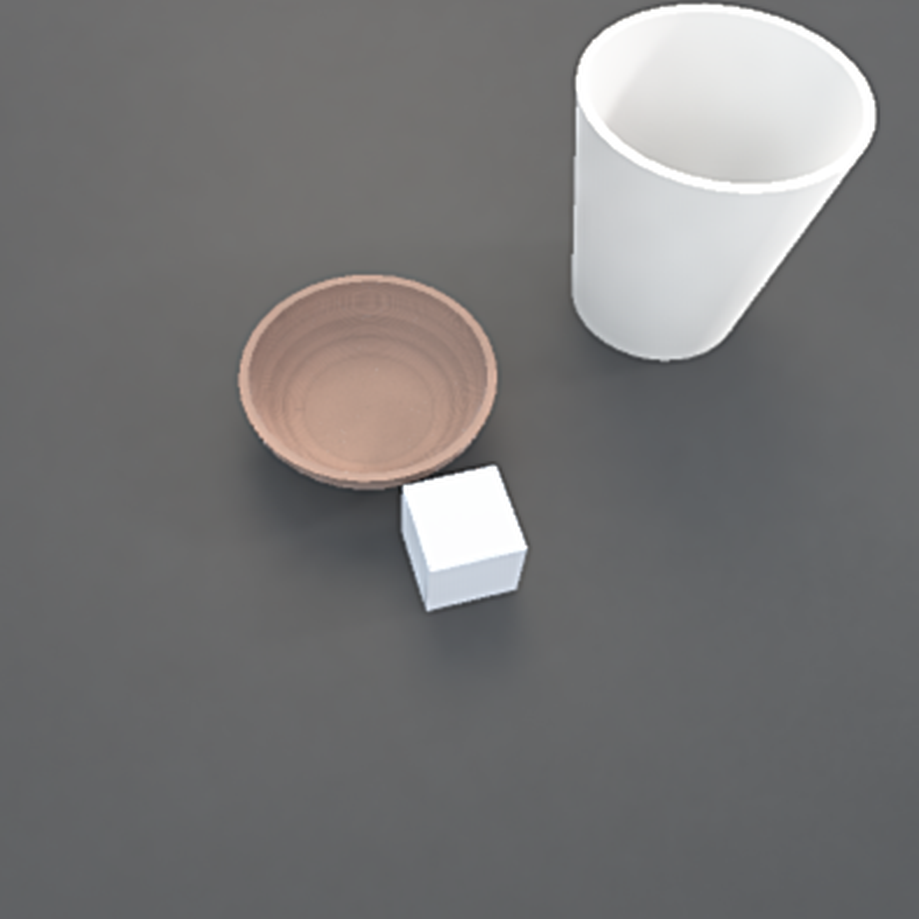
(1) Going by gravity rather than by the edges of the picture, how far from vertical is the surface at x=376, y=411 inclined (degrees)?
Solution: 90
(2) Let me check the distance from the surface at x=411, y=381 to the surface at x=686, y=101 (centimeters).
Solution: 13.9
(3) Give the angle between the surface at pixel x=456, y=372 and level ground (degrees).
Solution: 46
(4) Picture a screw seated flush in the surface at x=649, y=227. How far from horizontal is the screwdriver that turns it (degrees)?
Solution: 8
